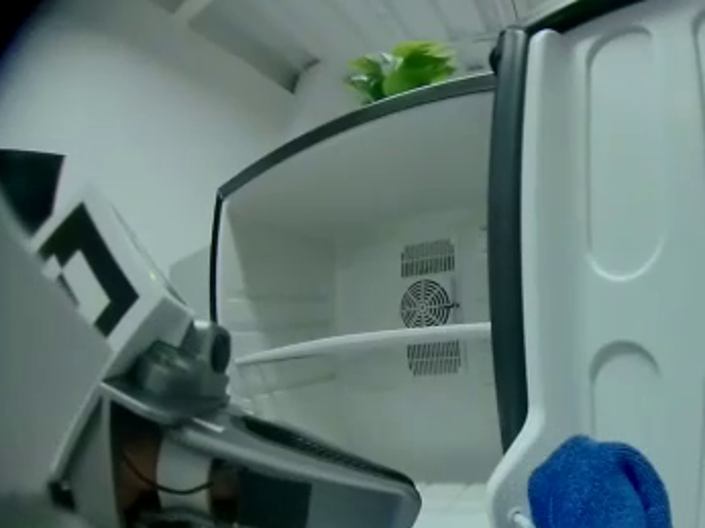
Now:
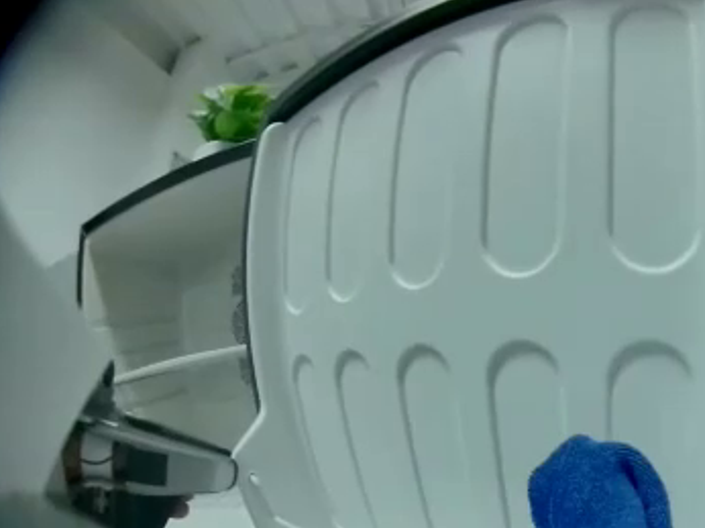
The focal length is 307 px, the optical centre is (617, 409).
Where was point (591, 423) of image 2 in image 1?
out of view
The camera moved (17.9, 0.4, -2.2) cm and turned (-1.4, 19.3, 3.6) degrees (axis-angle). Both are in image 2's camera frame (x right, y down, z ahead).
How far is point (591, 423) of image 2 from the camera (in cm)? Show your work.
Same point in image 1: out of view, so can't triangulate
Depth by eye ~ 15.7 cm
